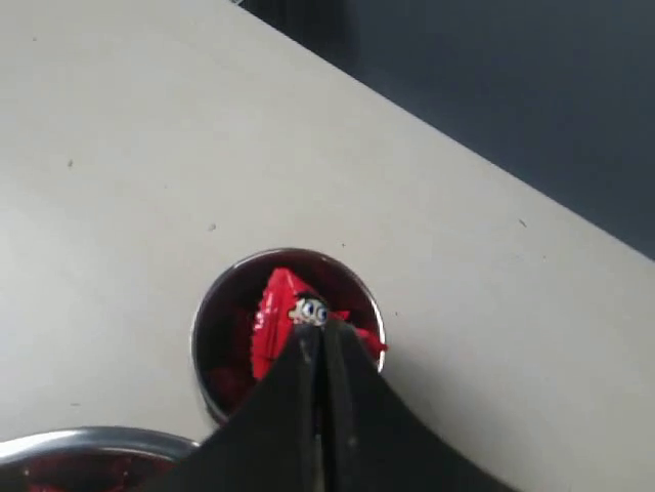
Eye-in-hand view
| which farther the point at (72,238) vs the point at (124,41) | the point at (124,41) |
| estimated depth of the point at (291,346) | 4.0 inches |
| camera depth of the point at (125,228) | 10.5 inches |
| distance the point at (531,96) to the point at (72,238) | 21.7 inches |
| farther from camera (the point at (531,96) vs the point at (406,342)) | the point at (531,96) |
| the point at (250,44) distance from viewpoint | 13.1 inches |
| Distance (the point at (406,342), the point at (125,228)) | 6.2 inches |
